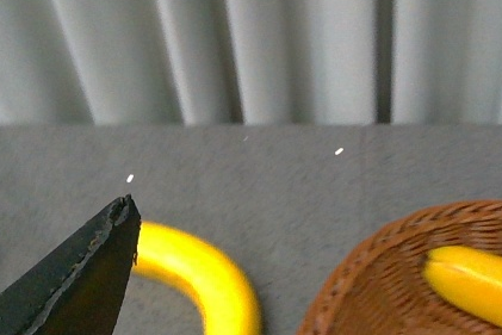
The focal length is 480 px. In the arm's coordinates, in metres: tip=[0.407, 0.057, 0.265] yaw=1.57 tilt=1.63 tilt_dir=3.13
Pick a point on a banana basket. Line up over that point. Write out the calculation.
Banana basket: pixel (376, 326)
Where the gripper would land: below the image
Error right in the image: about 0.030 m
Error up in the image: about 0.134 m
Image right, in the arm's axes = (cos(yaw), sin(yaw)) = (cos(1.57), sin(1.57)) = (0.001, 1.000)
Image up, in the arm's axes = (-sin(yaw), cos(yaw)) = (-1.000, 0.001)
Move = error right * image right + error up * image up = 0.030 * (0.001, 1.000) + 0.134 * (-1.000, 0.001) = (-0.134, 0.030) m
Target = tip + move = (0.407, 0.057) + (-0.134, 0.030) = (0.273, 0.087) m
Length of the move = sqrt((-0.134)^2 + 0.030^2) = 0.137 m
Lined up already (within 0.02 m)? 0.137 >= 0.02, so no
